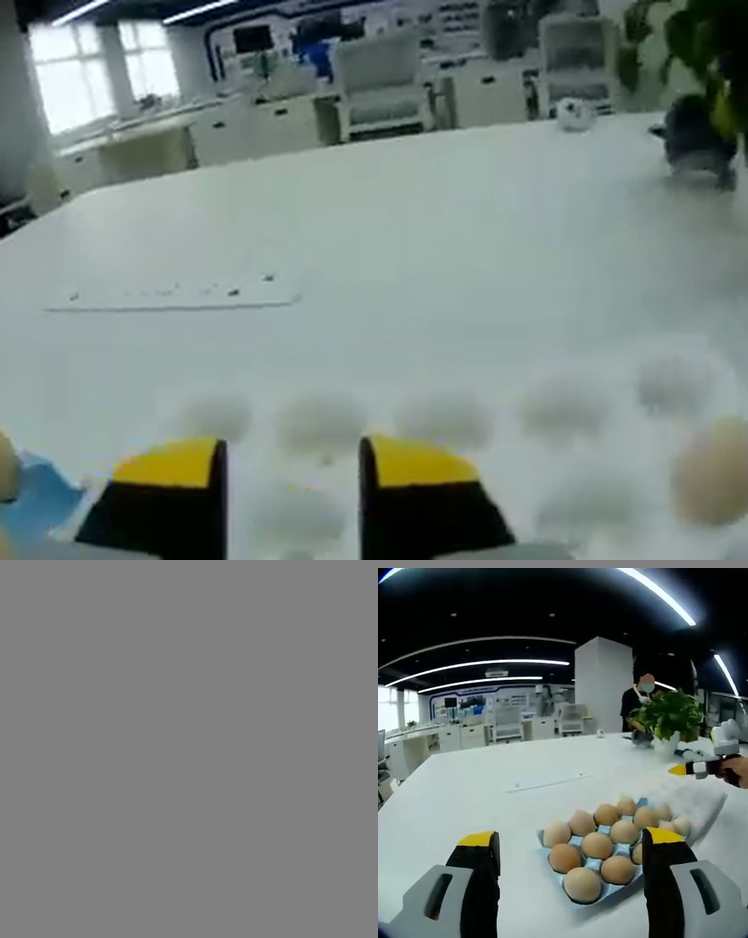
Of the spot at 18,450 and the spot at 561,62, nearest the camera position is the spot at 18,450.
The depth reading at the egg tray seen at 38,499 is 15.7 centimetres.
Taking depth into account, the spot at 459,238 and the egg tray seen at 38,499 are 38.1 centimetres apart.
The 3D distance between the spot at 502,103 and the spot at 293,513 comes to 242.0 centimetres.
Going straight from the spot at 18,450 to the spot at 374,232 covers 37.1 centimetres.
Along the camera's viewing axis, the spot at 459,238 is 42.0 centimetres out.
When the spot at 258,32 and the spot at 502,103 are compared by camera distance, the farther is the spot at 258,32.
